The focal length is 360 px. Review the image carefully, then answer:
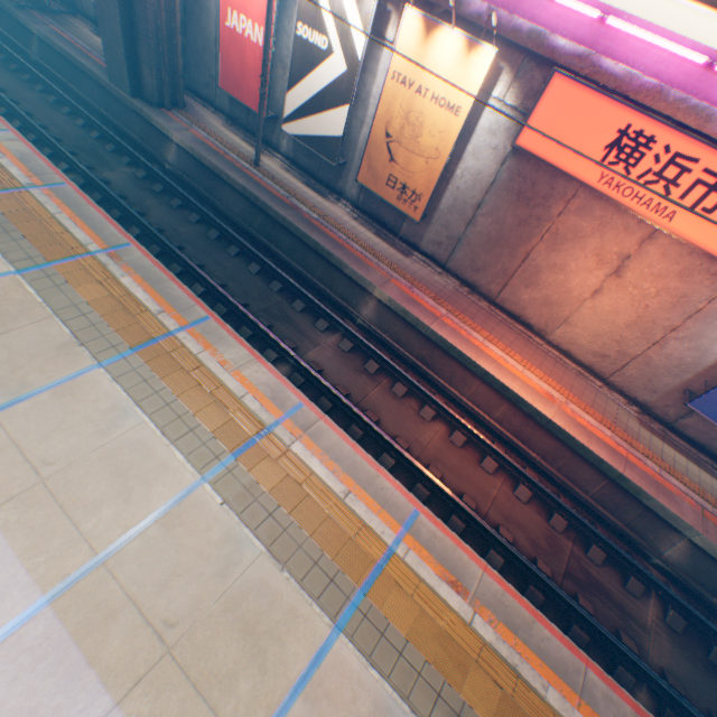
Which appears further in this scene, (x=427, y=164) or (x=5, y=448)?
(x=427, y=164)

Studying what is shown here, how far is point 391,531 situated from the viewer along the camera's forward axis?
627cm

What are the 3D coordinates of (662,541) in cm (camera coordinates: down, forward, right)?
(453, 888, 753)

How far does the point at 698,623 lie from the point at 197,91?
78.2ft

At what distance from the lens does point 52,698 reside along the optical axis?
3982 millimetres

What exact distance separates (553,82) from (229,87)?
445 inches

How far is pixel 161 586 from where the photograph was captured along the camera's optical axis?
16.0 ft

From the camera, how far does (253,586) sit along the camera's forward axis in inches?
203

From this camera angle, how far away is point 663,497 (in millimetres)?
8719

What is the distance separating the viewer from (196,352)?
7441 millimetres

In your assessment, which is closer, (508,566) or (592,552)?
(508,566)

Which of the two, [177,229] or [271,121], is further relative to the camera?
[271,121]

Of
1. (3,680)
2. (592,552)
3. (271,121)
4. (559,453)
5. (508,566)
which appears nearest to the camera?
(3,680)

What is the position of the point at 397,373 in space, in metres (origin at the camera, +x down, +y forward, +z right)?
(0.43, 10.23, 1.10)

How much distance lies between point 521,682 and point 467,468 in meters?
4.24

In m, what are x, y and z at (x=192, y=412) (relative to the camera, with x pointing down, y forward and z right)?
(1.00, 6.59, -3.06)

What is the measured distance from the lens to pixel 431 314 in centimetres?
1073

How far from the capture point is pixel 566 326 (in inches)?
421

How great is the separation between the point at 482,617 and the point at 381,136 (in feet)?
39.3

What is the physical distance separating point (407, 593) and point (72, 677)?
4371mm

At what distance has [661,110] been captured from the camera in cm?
738

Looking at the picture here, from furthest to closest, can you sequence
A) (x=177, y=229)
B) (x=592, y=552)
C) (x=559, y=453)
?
(x=177, y=229) > (x=559, y=453) > (x=592, y=552)

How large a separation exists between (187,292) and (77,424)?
3.71m
